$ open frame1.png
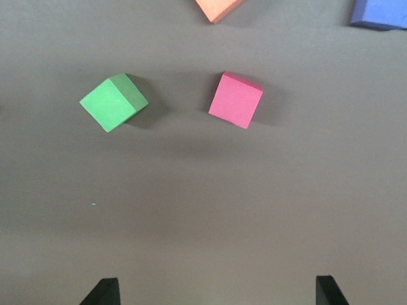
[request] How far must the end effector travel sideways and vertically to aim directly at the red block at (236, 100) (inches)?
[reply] 0.3 in right; 4.2 in up
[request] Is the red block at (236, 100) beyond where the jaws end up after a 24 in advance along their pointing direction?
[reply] no
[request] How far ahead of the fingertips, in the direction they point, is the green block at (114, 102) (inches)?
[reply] 12.9 in
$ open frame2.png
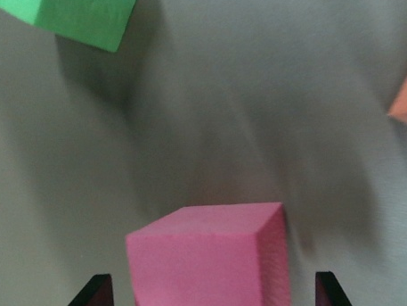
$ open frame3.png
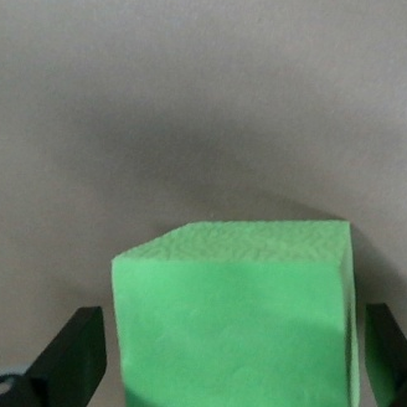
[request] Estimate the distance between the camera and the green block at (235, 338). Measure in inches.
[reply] 4.5 in
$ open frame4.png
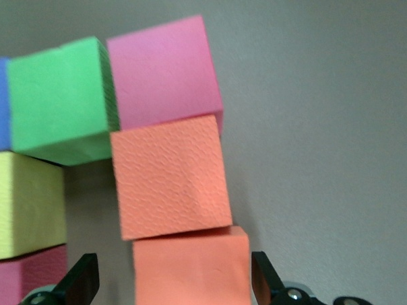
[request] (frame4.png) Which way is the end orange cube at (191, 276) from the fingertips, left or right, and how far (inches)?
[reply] 0.4 in right
